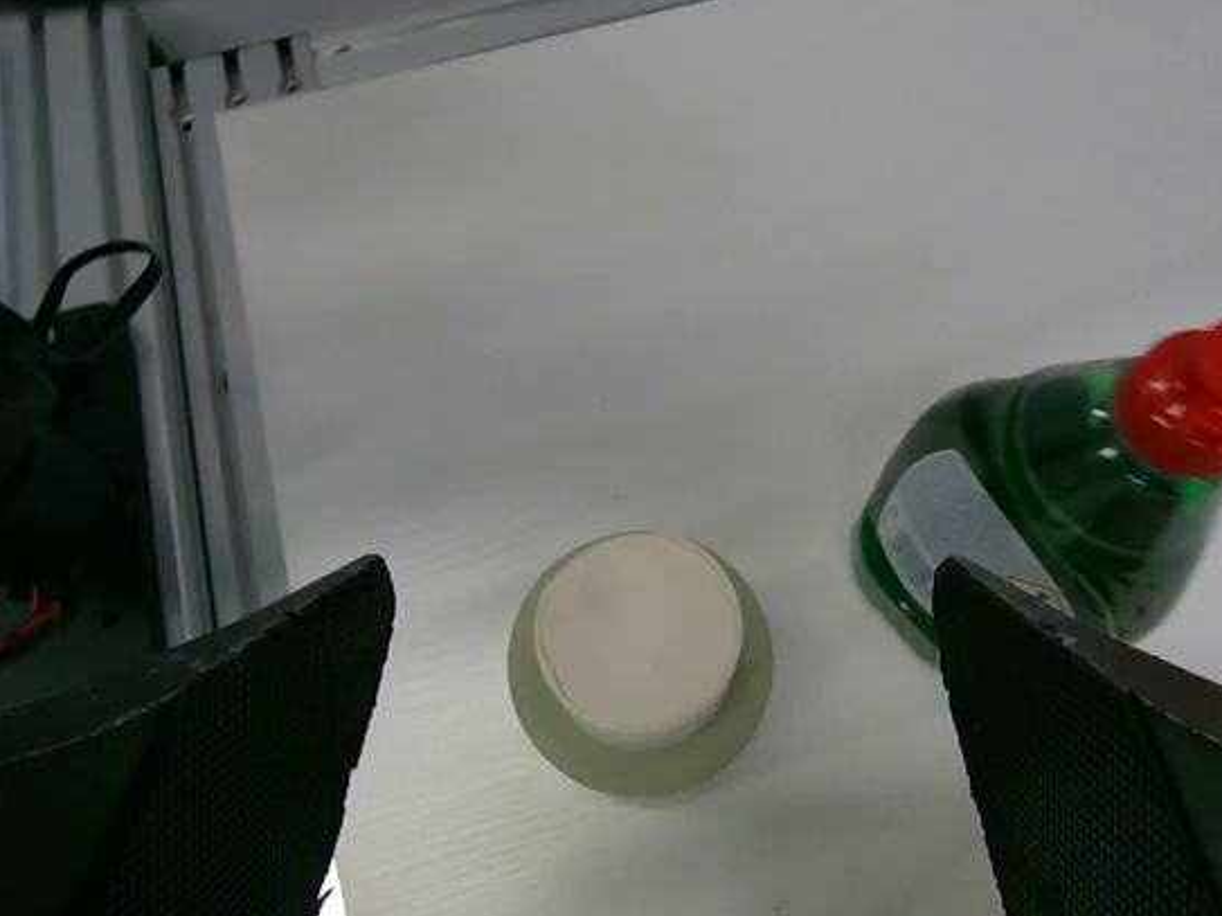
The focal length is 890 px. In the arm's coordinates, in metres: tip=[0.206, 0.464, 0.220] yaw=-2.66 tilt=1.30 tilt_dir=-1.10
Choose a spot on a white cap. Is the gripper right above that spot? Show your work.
White cap: at (640, 615)
Where the gripper would land: (656, 639)
Offset right in the image: about -0.004 m
Offset up in the image: about 0.005 m
Image right, in the arm's axes = (cos(yaw), sin(yaw)) = (cos(-2.66), sin(-2.66)) = (-0.886, -0.463)
Image up, in the arm's axes = (-sin(yaw), cos(yaw)) = (0.463, -0.886)
Move = offset right * image right + offset up * image up = -0.004 * (-0.886, -0.463) + 0.005 * (0.463, -0.886) = (0.006, -0.003) m
New position = tip + move = (0.206, 0.464) + (0.006, -0.003) = (0.212, 0.461) m
Distance to move = sqrt(0.006^2 + (-0.003)^2) = 0.007 m
Lined up (within 0.02 m)? 0.007 < 0.02, so yes
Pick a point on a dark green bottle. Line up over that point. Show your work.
Dark green bottle: at (1074, 480)
Where the gripper would land: (656, 639)
Offset right in the image: about 0.096 m
Offset up in the image: about 0.035 m
Image right, in the arm's axes = (cos(yaw), sin(yaw)) = (cos(-2.66), sin(-2.66)) = (-0.886, -0.463)
Image up, in the arm's axes = (-sin(yaw), cos(yaw)) = (0.463, -0.886)
Move = offset right * image right + offset up * image up = 0.096 * (-0.886, -0.463) + 0.035 * (0.463, -0.886) = (-0.069, -0.075) m
New position = tip + move = (0.206, 0.464) + (-0.069, -0.075) = (0.137, 0.389) m
Distance to move = sqrt((-0.069)^2 + (-0.075)^2) = 0.102 m
Lined up already (within 0.02 m)? 0.102 >= 0.02, so no
